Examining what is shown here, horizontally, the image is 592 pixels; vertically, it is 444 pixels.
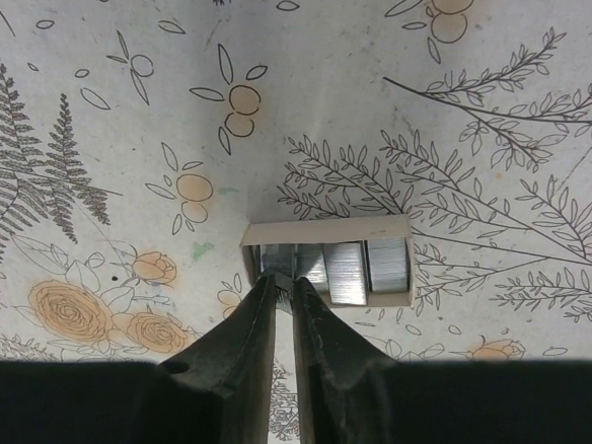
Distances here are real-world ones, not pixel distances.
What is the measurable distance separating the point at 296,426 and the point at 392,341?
0.082 metres

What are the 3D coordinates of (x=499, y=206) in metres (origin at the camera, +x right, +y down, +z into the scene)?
(0.064, -0.005, 0.139)

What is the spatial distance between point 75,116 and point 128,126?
0.018 meters

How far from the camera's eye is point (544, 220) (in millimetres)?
139

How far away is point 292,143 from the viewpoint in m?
0.136

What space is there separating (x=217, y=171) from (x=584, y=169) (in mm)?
111

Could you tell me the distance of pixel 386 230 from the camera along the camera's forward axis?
14.3cm

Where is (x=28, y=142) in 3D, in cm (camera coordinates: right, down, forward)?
(-9.2, -2.7, 14.8)

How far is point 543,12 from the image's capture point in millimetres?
108

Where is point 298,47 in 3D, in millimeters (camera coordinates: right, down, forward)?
(1, -47, 120)

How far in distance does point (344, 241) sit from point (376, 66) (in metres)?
0.054

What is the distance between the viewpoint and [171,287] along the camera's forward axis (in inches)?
7.01

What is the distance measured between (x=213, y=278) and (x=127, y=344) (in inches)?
2.65

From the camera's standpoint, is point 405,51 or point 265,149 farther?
point 265,149

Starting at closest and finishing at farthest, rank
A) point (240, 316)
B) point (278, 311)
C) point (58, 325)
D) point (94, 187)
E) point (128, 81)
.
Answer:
point (240, 316)
point (128, 81)
point (94, 187)
point (278, 311)
point (58, 325)

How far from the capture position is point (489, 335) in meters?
0.170

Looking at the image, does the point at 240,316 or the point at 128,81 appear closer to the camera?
the point at 240,316

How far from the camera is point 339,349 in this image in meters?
0.084

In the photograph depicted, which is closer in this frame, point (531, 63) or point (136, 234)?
point (531, 63)

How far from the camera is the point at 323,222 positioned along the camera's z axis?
149mm

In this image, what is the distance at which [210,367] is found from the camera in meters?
0.074

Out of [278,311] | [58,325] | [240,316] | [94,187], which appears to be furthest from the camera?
[58,325]
